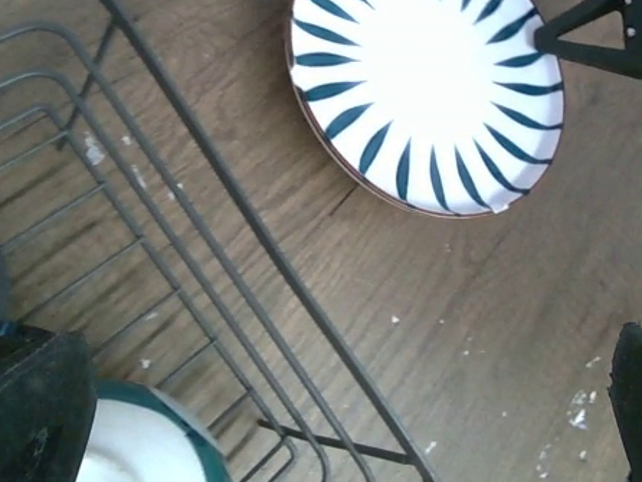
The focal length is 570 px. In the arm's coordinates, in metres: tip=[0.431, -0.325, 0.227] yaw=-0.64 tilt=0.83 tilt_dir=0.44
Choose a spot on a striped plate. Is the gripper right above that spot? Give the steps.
Striped plate: at (431, 95)
Spot straight below the gripper: (155, 335)
Gap right in the picture: about 0.157 m
Gap up in the picture: about 0.148 m
Picture right, in the arm's axes = (cos(yaw), sin(yaw)) = (cos(-0.64), sin(-0.64)) = (0.802, -0.597)
Picture up, in the arm's axes = (-sin(yaw), cos(yaw)) = (0.597, 0.802)
Move = gap right * picture right + gap up * picture up = 0.157 * (0.802, -0.597) + 0.148 * (0.597, 0.802) = (0.214, 0.025) m
New position = tip + move = (0.431, -0.325) + (0.214, 0.025) = (0.645, -0.300) m
Length of the move = sqrt(0.214^2 + 0.025^2) = 0.215 m
Lined up (within 0.02 m)? 0.215 >= 0.02, so no
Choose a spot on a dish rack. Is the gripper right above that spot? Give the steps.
Dish rack: at (23, 117)
Spot straight below the gripper: (155, 335)
Gap right in the picture: about -0.071 m
Gap up in the picture: about 0.102 m
Picture right, in the arm's axes = (cos(yaw), sin(yaw)) = (cos(-0.64), sin(-0.64)) = (0.802, -0.597)
Picture up, in the arm's axes = (-sin(yaw), cos(yaw)) = (0.597, 0.802)
Move = gap right * picture right + gap up * picture up = -0.071 * (0.802, -0.597) + 0.102 * (0.597, 0.802) = (0.004, 0.124) m
New position = tip + move = (0.431, -0.325) + (0.004, 0.124) = (0.435, -0.201) m
Length of the move = sqrt(0.004^2 + 0.124^2) = 0.124 m
Lined up (within 0.02 m)? 0.124 >= 0.02, so no
